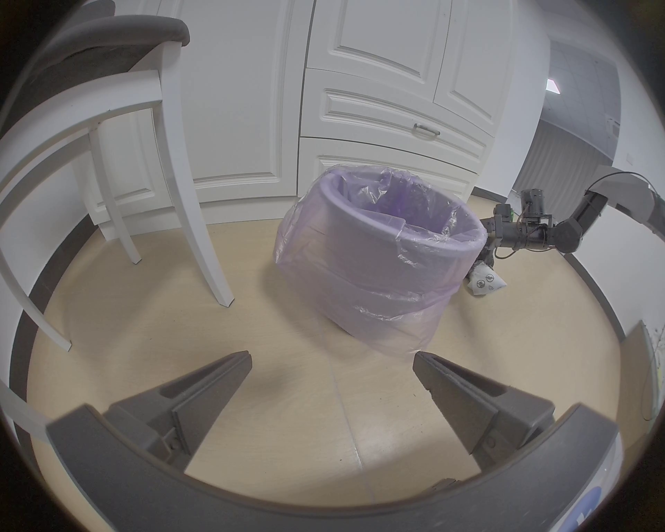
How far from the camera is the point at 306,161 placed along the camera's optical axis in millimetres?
469

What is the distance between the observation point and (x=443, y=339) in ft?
1.075

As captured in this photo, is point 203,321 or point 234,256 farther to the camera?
point 234,256

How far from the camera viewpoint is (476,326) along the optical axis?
0.355 meters

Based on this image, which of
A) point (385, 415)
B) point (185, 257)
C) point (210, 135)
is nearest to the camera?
point (385, 415)

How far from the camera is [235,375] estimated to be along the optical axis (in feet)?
0.242

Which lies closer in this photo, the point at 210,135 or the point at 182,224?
the point at 182,224

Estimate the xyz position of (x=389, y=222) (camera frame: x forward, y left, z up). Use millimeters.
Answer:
(150, -50, 39)

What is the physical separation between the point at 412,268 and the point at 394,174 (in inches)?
8.77

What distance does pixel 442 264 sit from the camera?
0.469ft

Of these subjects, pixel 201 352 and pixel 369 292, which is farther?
pixel 201 352

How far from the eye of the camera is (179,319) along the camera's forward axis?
0.288 metres

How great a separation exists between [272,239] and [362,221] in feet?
1.345

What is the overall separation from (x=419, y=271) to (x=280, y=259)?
179 millimetres

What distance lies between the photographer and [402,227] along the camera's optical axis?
14.7cm

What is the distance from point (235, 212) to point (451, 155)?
80.7 centimetres

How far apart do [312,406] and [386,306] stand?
200mm

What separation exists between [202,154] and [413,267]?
56.1 cm

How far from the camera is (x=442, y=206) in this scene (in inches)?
10.49

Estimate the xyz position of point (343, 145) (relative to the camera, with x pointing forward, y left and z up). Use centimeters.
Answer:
(45.7, -3.4, 35.0)

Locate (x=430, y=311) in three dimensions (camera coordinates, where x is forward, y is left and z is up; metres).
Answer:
(0.173, -0.105, -0.048)

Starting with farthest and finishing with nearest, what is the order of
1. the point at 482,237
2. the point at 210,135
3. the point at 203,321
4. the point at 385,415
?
the point at 210,135 → the point at 203,321 → the point at 385,415 → the point at 482,237

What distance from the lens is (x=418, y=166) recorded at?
550 mm
